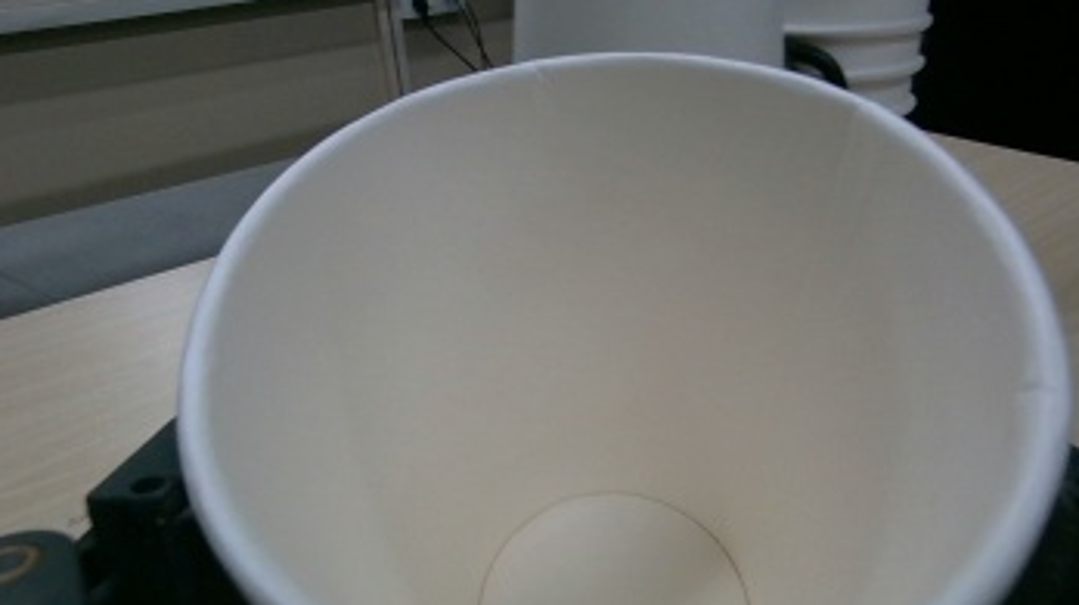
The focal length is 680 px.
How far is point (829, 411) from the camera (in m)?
0.093
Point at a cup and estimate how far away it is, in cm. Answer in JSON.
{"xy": [627, 389], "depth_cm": 12.5}
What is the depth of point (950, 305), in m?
0.072
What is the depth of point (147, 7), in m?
1.290
